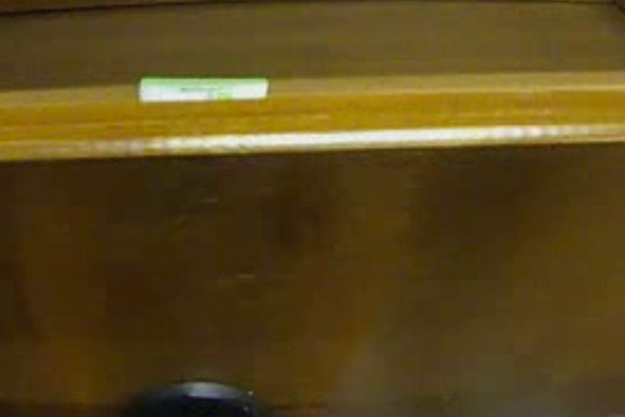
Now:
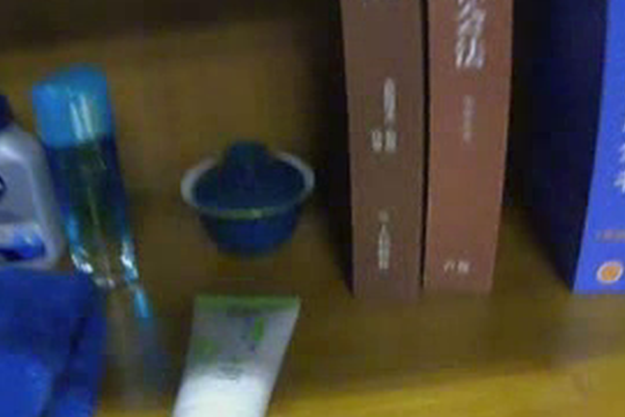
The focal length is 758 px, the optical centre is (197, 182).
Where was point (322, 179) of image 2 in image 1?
out of view
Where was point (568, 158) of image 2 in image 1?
out of view
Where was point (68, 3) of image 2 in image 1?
out of view
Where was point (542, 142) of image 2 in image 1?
out of view
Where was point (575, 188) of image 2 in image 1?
out of view
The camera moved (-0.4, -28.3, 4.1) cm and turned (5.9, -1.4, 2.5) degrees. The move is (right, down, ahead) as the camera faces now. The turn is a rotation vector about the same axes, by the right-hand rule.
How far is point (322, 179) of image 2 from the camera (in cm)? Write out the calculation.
Match in image 1: out of view, so can't triangulate
Estimated depth ≈ 49.9 cm
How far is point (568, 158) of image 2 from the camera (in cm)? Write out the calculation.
Match in image 1: out of view, so can't triangulate
Estimated depth ≈ 35.9 cm
